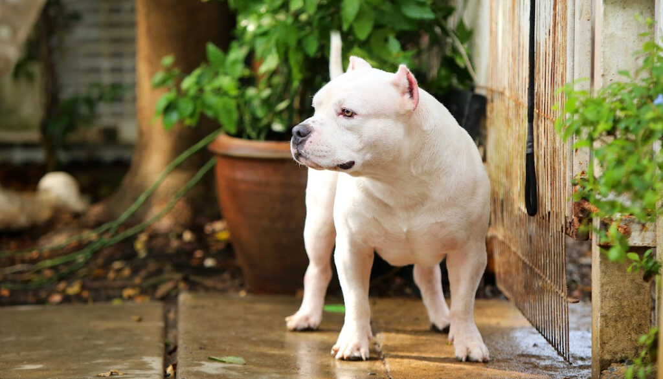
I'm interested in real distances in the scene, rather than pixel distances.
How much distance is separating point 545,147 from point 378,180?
671 millimetres

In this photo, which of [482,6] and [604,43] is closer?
[604,43]

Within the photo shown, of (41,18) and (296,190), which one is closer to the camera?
(296,190)

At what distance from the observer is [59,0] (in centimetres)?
869

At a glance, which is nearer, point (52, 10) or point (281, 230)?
point (281, 230)

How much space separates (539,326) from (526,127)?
0.84 m

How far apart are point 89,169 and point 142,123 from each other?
2827mm

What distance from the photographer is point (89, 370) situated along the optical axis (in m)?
3.20

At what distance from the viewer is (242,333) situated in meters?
3.74

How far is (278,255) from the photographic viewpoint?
462cm

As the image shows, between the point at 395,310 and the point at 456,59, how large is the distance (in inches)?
57.6

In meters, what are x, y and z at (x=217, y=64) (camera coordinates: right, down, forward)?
(-0.68, -0.74, 4.77)

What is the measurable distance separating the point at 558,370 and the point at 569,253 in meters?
2.56

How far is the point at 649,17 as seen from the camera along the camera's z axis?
2.67 metres

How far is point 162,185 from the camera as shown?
5.98 meters

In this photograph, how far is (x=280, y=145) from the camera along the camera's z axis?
446 centimetres

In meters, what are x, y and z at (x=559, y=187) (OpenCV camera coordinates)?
(0.83, -0.01, 2.91)

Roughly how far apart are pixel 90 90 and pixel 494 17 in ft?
19.2

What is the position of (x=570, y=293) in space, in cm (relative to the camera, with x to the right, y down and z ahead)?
(141, 62, 476)

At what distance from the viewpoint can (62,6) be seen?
8711mm

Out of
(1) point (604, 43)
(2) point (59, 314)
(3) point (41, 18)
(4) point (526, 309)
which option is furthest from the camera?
(3) point (41, 18)

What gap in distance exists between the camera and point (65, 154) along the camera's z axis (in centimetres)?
849

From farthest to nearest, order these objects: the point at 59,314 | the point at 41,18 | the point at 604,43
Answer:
the point at 41,18, the point at 59,314, the point at 604,43
